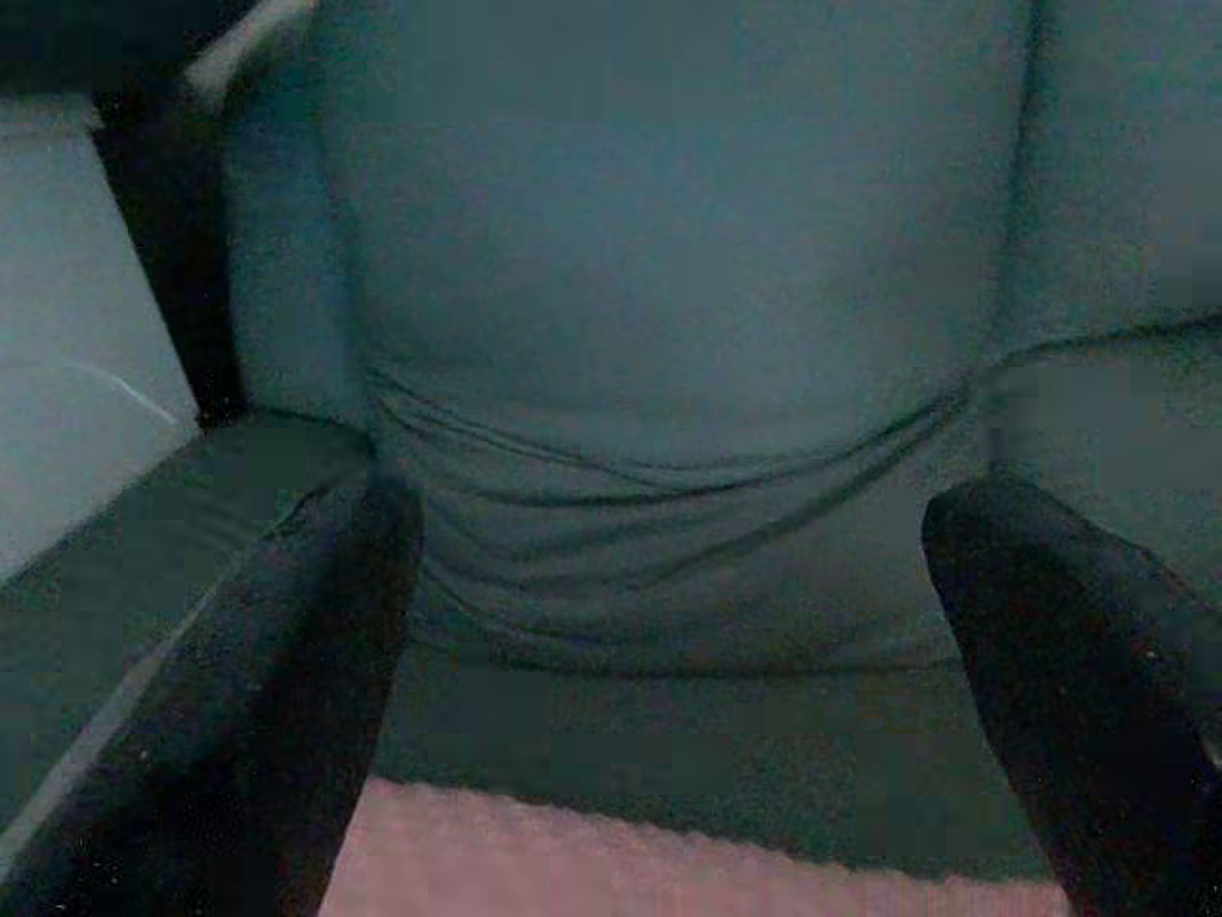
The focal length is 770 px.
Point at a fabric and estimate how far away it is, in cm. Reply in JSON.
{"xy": [676, 243], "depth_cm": 50.9}
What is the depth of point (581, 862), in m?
0.350
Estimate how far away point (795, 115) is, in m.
0.481
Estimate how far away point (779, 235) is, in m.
0.498
